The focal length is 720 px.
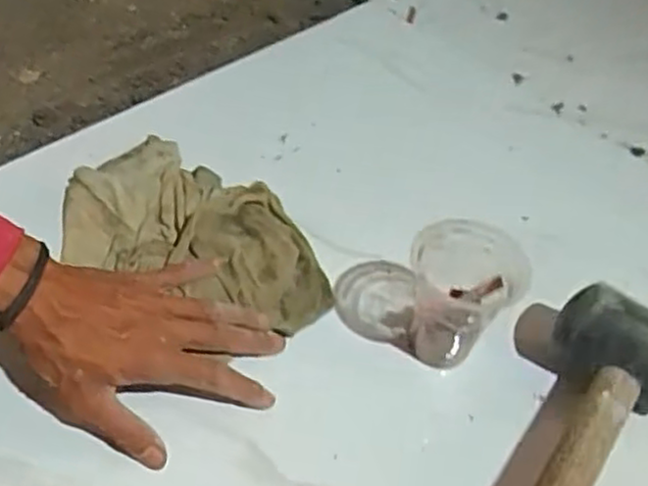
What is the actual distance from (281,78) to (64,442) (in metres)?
0.429

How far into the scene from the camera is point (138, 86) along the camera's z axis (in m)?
0.756

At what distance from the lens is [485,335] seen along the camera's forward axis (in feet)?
1.765

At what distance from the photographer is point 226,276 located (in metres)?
0.532

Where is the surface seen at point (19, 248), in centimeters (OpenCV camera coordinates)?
(-18.9, 0.3, 42.2)

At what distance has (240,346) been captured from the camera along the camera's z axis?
0.509 meters

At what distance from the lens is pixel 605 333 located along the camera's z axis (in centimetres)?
50.8

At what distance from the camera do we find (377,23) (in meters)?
0.821

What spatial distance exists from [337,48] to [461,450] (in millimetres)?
453

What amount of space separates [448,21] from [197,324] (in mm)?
492

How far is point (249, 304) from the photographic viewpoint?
1.741ft

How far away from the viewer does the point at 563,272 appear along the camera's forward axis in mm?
609

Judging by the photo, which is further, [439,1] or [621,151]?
[439,1]

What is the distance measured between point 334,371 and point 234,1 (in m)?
0.540

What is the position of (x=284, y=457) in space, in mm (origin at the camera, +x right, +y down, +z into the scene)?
(-28, 142, 482)

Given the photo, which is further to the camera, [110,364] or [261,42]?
[261,42]

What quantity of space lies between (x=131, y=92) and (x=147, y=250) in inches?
10.29

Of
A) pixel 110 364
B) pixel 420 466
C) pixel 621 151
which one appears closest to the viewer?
pixel 110 364

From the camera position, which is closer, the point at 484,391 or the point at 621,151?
the point at 484,391

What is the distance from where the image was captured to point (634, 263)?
623 mm

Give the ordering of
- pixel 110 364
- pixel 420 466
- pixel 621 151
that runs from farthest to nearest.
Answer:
pixel 621 151, pixel 420 466, pixel 110 364

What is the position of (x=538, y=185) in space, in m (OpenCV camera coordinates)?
(0.179, -0.050, 0.666)

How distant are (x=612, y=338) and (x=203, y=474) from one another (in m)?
0.278
